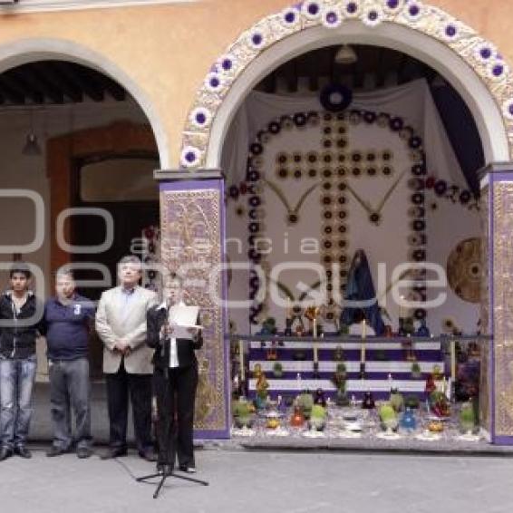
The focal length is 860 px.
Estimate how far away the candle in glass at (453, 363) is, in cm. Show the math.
Edges: (452, 340), (453, 380)
Real span ~ 37.7 cm
Apparent span = sqrt((453 - 452)**2 + (380 - 340)**2) = 40 px
Distance = focal length * real span / apparent span = 860 * 37.7 / 40 = 810.6 cm
